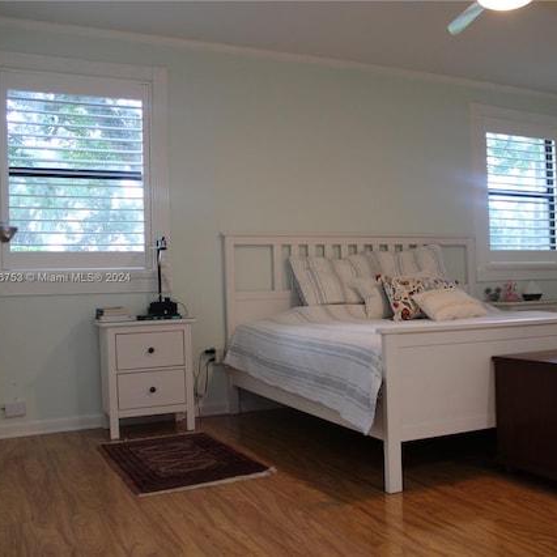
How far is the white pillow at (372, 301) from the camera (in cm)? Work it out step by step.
Edge pixels: (364, 278), (380, 319)
Actual span ≈ 27.0 cm
Apparent span = √((380 - 364)² + (319 - 278)²) = 44 px
Focal length ≈ 700 px
Distance from the camera = focal length × actual span / apparent span = 700 × 27.0 / 44 = 429.5 cm
